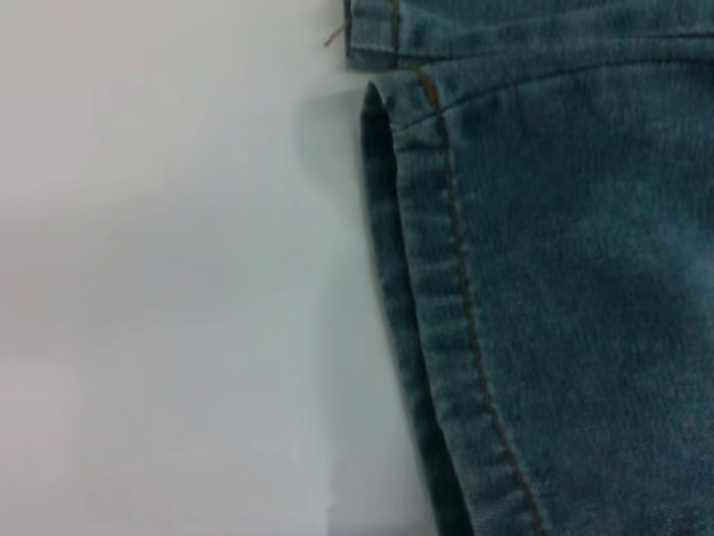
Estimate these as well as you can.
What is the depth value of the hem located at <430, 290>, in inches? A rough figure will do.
8in.
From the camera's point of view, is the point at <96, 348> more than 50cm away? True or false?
False
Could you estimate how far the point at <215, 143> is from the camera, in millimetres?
I'd say 227mm.
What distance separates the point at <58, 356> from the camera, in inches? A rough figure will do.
Roughly 9in from the viewpoint.
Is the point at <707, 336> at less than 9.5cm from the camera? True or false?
False
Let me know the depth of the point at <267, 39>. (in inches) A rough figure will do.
Approximately 9in.
